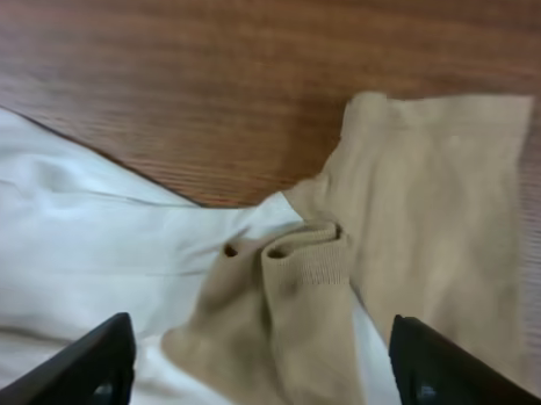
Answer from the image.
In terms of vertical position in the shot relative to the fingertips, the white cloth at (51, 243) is further up.
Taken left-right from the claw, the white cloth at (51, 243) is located 3.3 inches to the left.
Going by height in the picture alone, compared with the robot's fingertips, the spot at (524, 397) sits lower.
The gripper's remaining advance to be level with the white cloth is 1.9 inches.
